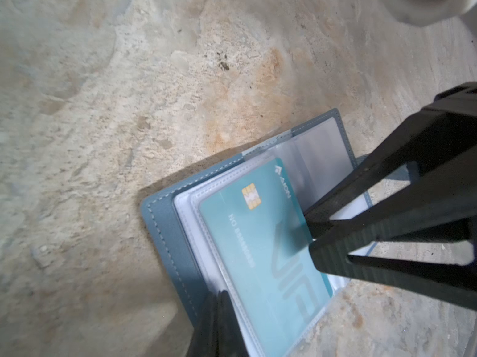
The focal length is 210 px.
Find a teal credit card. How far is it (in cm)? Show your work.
Location: (252, 214)
Opposite edges: (238, 179), (302, 334)
Size in pixels = √((302 - 238)² + (334 - 179)²) = 168 px
Real size ≈ 8.6 cm
Depth = focal length × real size / size in pixels = 210 × 8.6 / 168 = 10.8 cm
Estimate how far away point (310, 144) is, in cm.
14.0
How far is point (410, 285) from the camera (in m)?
0.087
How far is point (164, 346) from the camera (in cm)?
9.0
